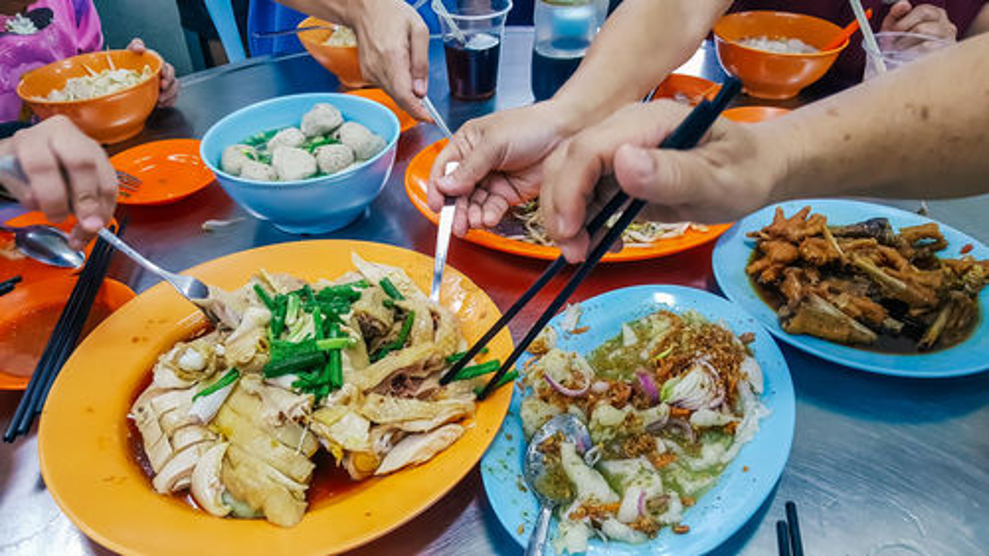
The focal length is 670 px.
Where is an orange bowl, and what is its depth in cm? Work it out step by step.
Location: (97, 109)
Edges: (18, 90), (157, 95)
Span in pixels = √((157 - 18)² + (95 - 90)²) = 139 px
True span ≈ 15.8 cm
Distance = focal length · true span / span in pixels = 670 · 15.8 / 139 = 76.2 cm
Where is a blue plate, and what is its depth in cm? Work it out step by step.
Location: (726, 487)
Edges: (485, 479), (790, 388)
Span in pixels = √((790 - 485)² + (479 - 388)²) = 318 px
True span ≈ 20.8 cm
Distance = focal length · true span / span in pixels = 670 · 20.8 / 318 = 43.8 cm
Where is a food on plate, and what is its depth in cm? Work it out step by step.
Location: (303, 390)
Edges: (137, 450), (461, 339)
Span in pixels = √((461 - 137)² + (450 - 339)²) = 342 px
True span ≈ 23.8 cm
Distance = focal length · true span / span in pixels = 670 · 23.8 / 342 = 46.6 cm
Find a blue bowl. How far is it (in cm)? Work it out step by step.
Location: (311, 192)
Edges: (202, 159), (390, 167)
Span in pixels = √((390 - 202)² + (167 - 159)²) = 188 px
True span ≈ 17.3 cm
Distance = focal length · true span / span in pixels = 670 · 17.3 / 188 = 61.7 cm
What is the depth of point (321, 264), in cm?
59.2
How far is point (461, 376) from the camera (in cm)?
48.1
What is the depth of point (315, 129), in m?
0.683
